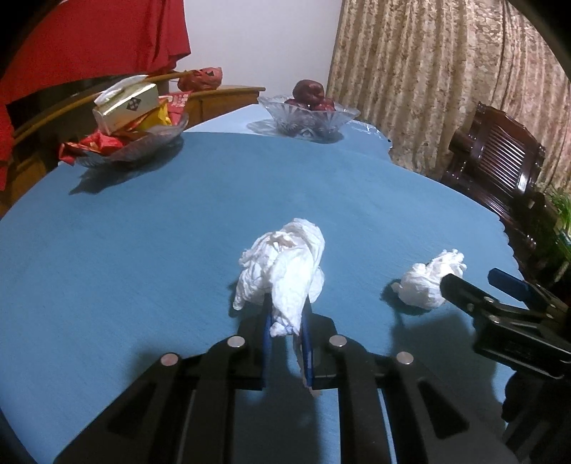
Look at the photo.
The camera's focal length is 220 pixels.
Query: What distance separates the point at column 419, row 189 from the camera? I need it in m. Just the number.
Result: 0.351
Query: What is the direct line distance between the point at column 419, row 189 and the point at column 172, row 257? I need it in m. Just the number.
Result: 0.413
Query: From the camera, how far is the point at column 303, row 294? I need it in m. Just the number.
Result: 0.101
Query: nearer the camera? the point at column 172, row 257 or the point at column 275, row 165
Result: point at column 172, row 257
Query: how much further is the point at column 281, row 122 than the point at column 116, row 328 from the cam
I need it in m. Just the number.
Result: 0.359
Query: Give me the range from the camera to the point at column 198, row 224. I need it in m. Just the number.
Result: 0.236
Query: What distance separates the point at column 198, row 224 from the point at column 303, row 294? I need it in m. Just the number.
Result: 0.179
